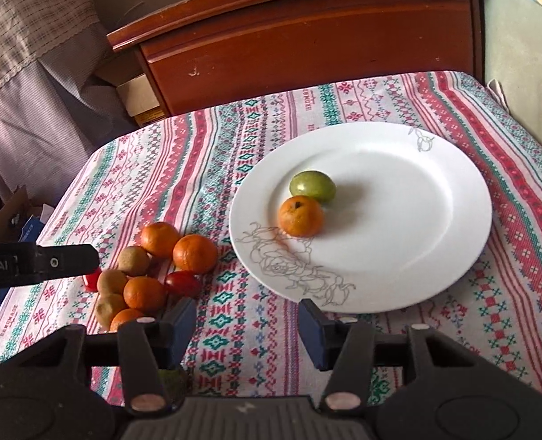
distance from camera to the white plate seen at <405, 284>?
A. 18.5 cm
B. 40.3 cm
A. 18.5 cm

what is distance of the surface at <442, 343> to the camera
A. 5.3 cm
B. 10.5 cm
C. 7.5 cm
C. 7.5 cm

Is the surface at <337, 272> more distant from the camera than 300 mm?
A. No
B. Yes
A. No

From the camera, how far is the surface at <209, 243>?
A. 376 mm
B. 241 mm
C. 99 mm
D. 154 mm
B. 241 mm

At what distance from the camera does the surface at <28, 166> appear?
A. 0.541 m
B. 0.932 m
A. 0.541 m

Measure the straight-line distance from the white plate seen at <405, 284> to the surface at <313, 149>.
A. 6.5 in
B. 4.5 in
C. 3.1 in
A. 6.5 in

